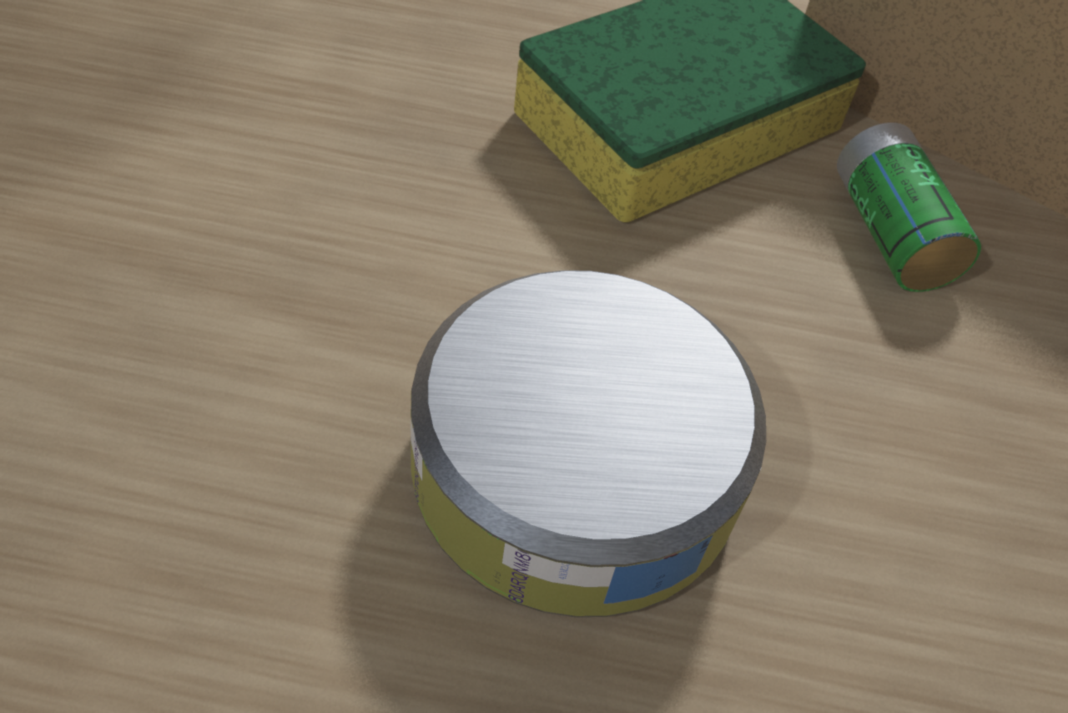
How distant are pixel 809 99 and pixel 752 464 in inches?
6.13

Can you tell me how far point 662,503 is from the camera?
0.23 meters

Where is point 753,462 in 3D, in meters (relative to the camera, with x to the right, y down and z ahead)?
(0.050, 0.024, 0.238)

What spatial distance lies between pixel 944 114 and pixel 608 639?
224 mm

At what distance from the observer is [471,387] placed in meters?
0.24

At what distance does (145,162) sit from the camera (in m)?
0.33

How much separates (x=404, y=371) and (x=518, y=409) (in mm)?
58

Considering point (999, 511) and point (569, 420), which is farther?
point (999, 511)

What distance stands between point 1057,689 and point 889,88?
0.21 meters

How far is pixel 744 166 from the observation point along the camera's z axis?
345 mm

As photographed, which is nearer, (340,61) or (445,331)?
(445,331)

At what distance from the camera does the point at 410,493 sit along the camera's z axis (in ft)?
0.86

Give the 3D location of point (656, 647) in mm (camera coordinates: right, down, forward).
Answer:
(29, 68, 243)

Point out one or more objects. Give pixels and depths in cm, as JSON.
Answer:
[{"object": "can", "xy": [583, 442], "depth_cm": 23.5}, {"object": "sponge", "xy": [682, 94], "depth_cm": 32.5}]

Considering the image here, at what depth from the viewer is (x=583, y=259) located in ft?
1.04

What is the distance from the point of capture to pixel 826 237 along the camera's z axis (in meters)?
0.33

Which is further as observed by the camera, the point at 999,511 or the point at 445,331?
the point at 999,511

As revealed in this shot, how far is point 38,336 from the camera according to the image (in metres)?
0.28
